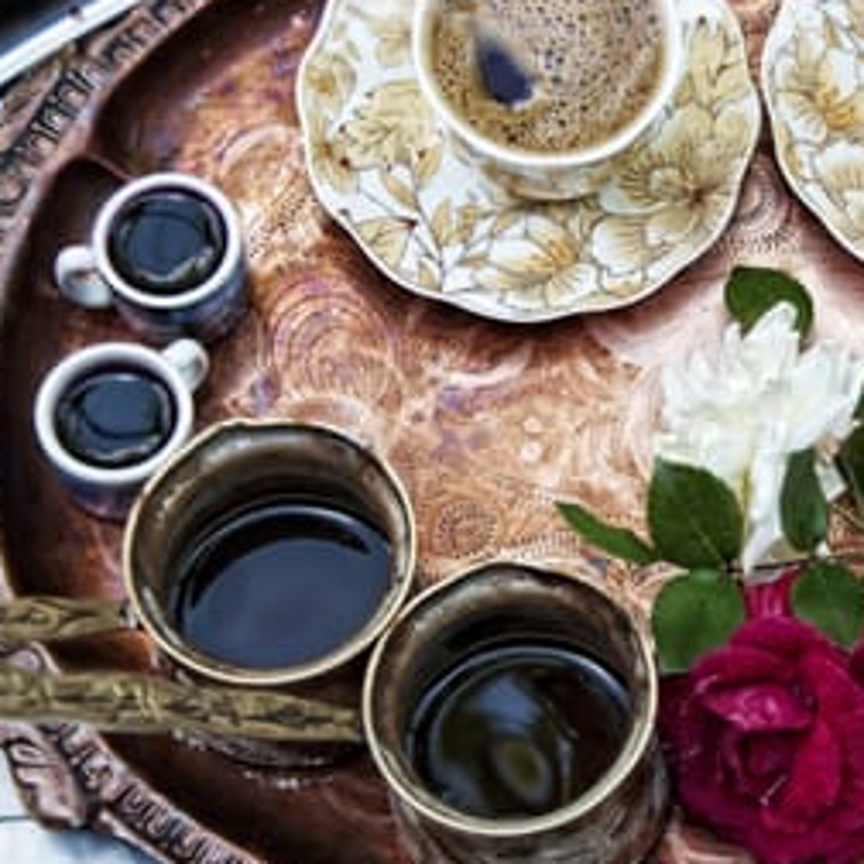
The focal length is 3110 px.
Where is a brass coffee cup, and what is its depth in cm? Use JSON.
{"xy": [272, 564], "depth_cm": 73.6}
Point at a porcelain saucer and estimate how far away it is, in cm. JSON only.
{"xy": [474, 207], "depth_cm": 77.6}
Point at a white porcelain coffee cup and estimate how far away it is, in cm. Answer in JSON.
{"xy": [546, 49], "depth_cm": 78.2}
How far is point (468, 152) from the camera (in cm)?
76.4
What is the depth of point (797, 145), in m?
0.781
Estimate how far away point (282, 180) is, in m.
0.789
